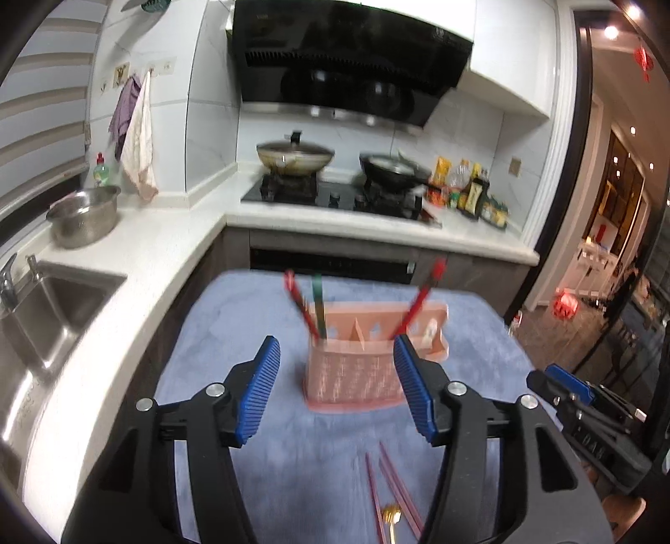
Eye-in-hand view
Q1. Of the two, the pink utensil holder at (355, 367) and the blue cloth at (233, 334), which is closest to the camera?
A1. The pink utensil holder.

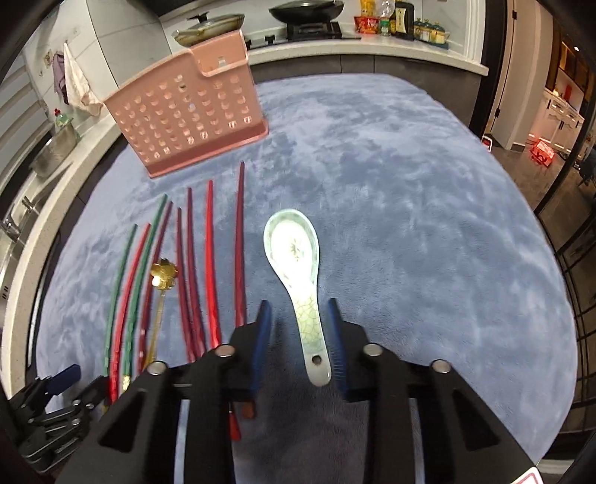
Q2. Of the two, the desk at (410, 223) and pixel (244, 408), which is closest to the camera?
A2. Pixel (244, 408).

